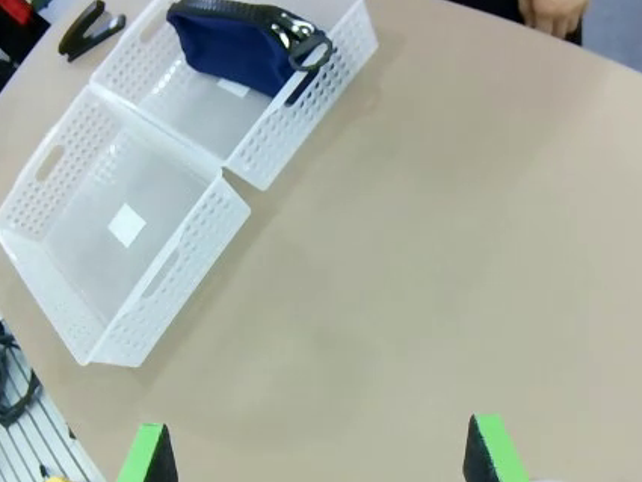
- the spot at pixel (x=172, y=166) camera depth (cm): 59
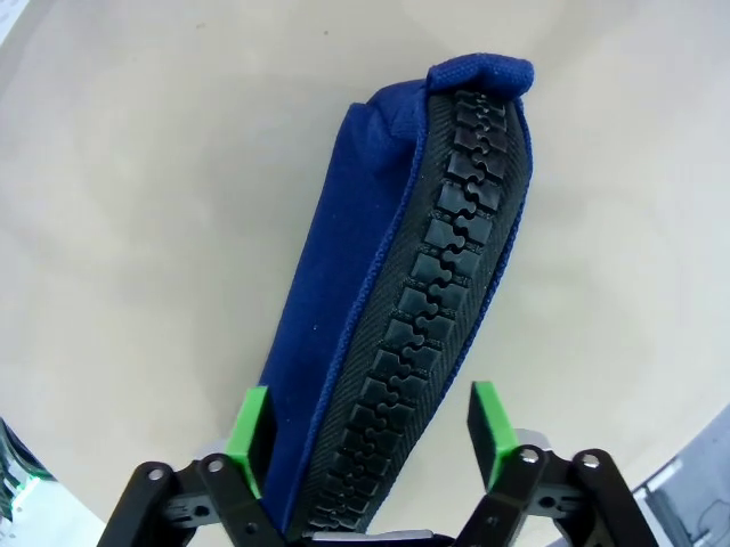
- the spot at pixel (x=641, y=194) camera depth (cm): 17
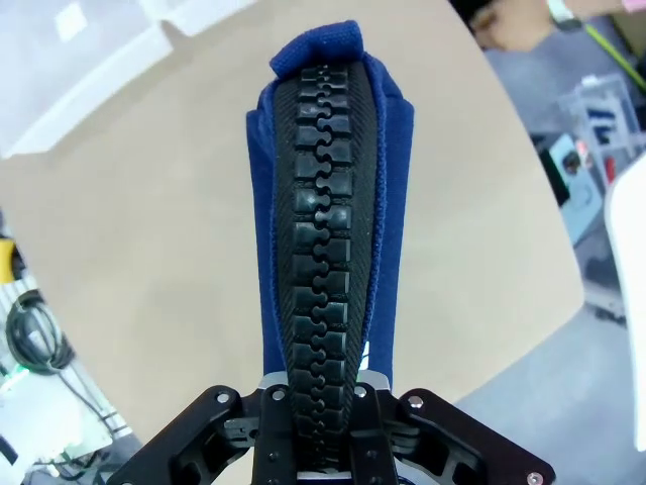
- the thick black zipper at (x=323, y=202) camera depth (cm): 8
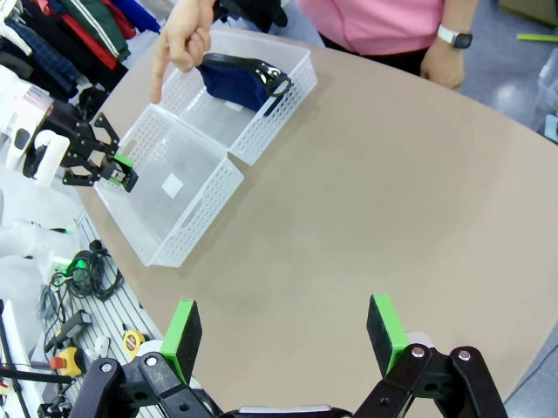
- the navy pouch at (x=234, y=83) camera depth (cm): 54
